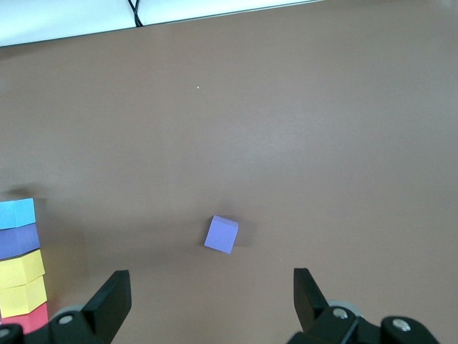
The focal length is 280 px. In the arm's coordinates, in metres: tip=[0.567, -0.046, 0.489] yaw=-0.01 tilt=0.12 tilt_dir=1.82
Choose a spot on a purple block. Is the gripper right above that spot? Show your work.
Purple block: at (223, 231)
Going straight down, the gripper lands at: (231, 199)
Error right in the picture ≈ -0.016 m
Error up in the picture ≈ -0.063 m
Picture right, in the arm's axes = (cos(yaw), sin(yaw)) = (cos(-0.01), sin(-0.01)) = (1.000, -0.010)
Picture up, in the arm's axes = (-sin(yaw), cos(yaw)) = (0.010, 1.000)
Move = error right · picture right + error up · picture up = -0.016 · (1.000, -0.010) + (-0.063) · (0.010, 1.000) = (-0.017, -0.063) m
Target = tip + move = (0.567, -0.046) + (-0.017, -0.063) = (0.550, -0.109) m
Length of the move = √((-0.017)² + (-0.063)²) = 0.065 m
Lined up (within 0.02 m)? 0.065 ≥ 0.02, so no
